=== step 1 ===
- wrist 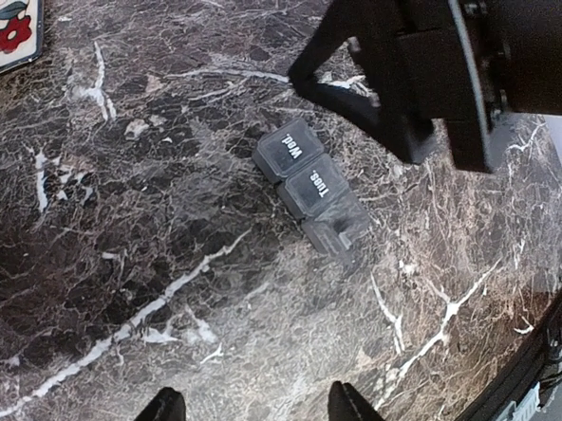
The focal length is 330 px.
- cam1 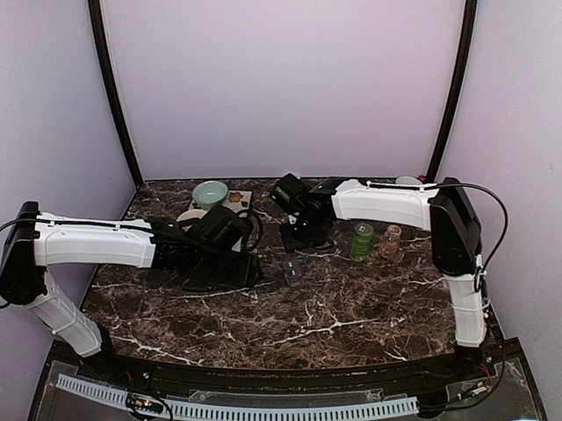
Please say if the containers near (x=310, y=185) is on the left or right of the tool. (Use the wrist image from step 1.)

Right.

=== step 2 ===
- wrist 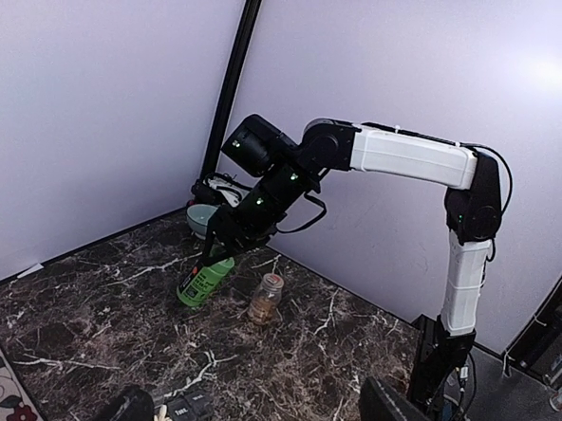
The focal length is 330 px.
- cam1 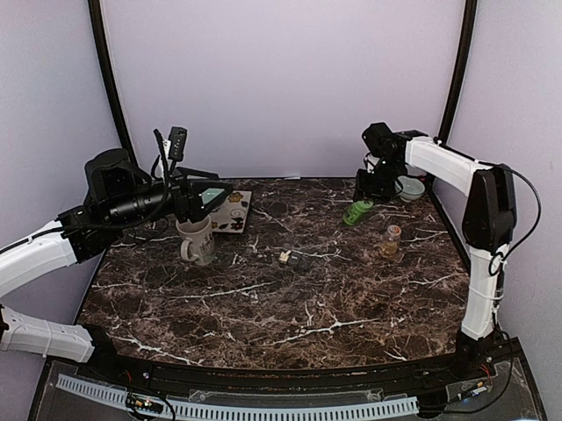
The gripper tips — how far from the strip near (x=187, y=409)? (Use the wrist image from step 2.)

14.1 inches.

